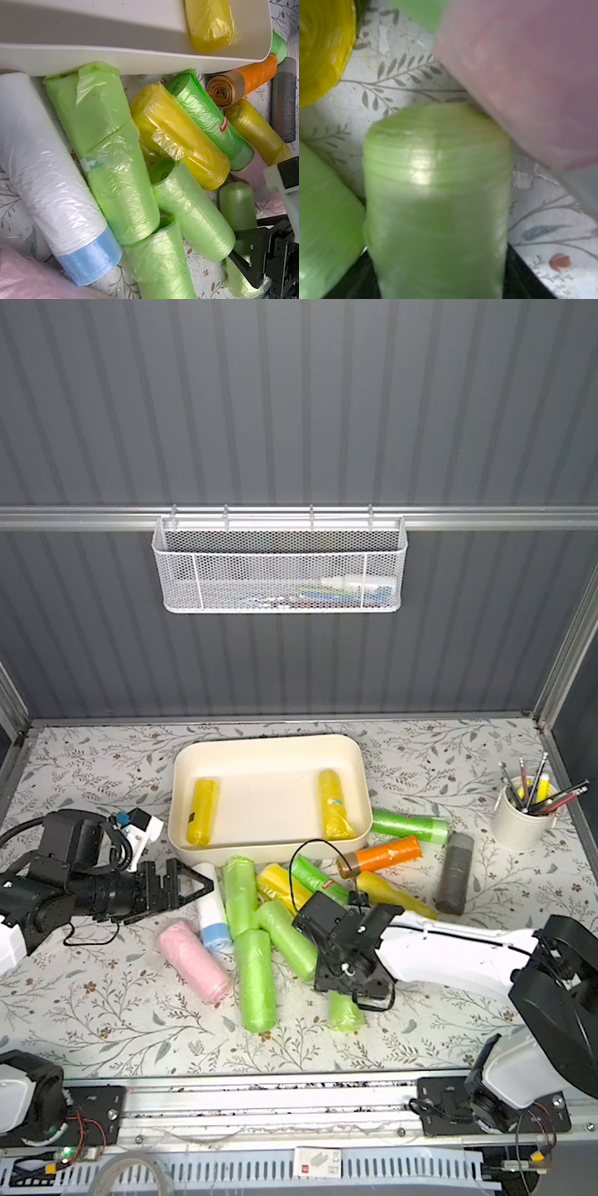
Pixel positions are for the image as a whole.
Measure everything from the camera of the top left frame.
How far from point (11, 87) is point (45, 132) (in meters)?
0.031

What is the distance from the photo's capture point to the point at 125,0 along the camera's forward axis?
27.7cm

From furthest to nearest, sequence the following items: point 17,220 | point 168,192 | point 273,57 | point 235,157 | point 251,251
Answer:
point 273,57 > point 235,157 > point 251,251 > point 168,192 > point 17,220

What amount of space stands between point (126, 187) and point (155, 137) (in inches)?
2.12

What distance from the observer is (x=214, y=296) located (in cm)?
31.8

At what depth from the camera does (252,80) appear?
0.342m

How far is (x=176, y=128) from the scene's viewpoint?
9.63 inches

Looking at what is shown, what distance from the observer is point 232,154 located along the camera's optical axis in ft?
1.028

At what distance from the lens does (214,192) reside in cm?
33.5

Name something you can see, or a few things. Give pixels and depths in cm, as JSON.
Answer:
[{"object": "white roll", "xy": [37, 169], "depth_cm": 17.6}]

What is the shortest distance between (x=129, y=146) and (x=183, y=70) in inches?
4.27

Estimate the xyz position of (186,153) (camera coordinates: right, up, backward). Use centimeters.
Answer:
(4.0, -0.5, -25.2)

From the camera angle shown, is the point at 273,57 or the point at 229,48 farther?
the point at 273,57

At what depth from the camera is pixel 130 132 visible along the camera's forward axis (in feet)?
0.711

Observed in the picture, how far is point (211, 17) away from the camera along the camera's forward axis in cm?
29.1

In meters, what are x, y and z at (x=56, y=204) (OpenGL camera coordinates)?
(-0.062, -0.037, -0.180)

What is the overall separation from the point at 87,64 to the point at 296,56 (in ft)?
1.583

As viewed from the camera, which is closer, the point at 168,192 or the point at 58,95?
the point at 58,95
